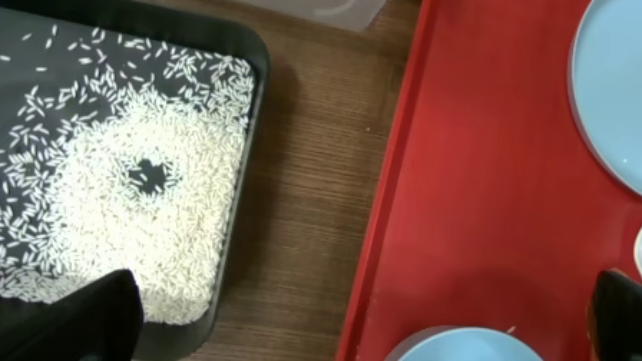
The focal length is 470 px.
Would the test x > width / 2 evaluate to true for the pale blue bowl at pixel (449, 357)?

Yes.

With sorted(objs, key=lambda o: -o.x), would the pale blue bowl at pixel (449, 357) appear after or before a detection at the image's centre column?

Before.

